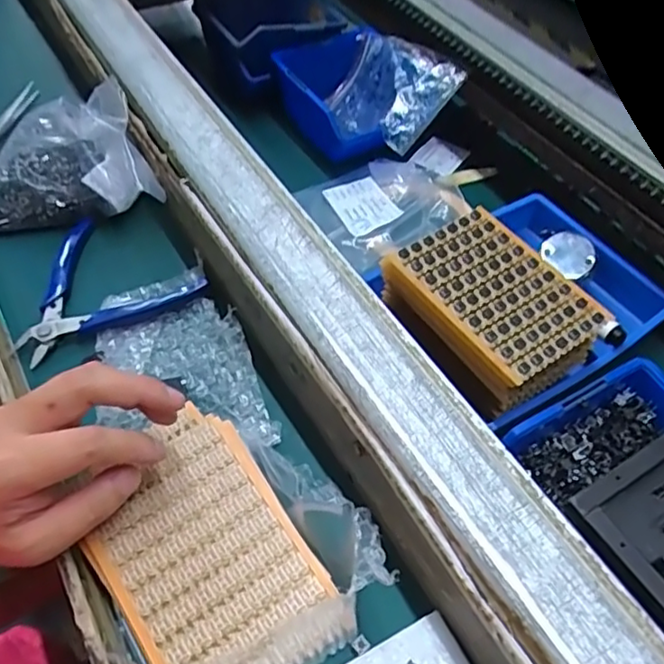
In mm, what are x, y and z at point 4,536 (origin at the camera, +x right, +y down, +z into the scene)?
(-145, 90, 276)

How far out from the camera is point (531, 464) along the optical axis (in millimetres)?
366

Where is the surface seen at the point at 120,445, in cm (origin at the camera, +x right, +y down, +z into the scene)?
(-9.4, 5.0, 27.7)

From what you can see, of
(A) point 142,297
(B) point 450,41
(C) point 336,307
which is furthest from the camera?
(B) point 450,41

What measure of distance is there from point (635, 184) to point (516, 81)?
0.458ft

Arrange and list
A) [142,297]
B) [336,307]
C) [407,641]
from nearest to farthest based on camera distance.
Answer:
[407,641]
[336,307]
[142,297]

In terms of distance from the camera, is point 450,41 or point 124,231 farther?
point 450,41

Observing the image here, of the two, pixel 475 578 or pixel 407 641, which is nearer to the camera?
pixel 475 578

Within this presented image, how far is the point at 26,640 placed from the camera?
441 millimetres

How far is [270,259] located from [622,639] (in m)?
0.251

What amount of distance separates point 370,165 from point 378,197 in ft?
0.162

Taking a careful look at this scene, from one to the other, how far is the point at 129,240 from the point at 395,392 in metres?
0.259

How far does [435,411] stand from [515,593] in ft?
0.285

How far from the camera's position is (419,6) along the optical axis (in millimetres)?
596

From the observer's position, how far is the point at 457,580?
0.261 metres

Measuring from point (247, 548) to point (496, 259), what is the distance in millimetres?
245

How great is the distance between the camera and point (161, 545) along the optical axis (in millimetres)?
306

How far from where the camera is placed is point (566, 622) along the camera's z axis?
0.244 metres

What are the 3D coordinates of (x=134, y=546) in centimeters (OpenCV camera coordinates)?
(-9.6, 10.5, 30.4)

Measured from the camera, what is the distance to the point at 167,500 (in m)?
0.318

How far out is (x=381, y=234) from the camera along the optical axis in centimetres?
52.6

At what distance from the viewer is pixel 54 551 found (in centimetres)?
28.1
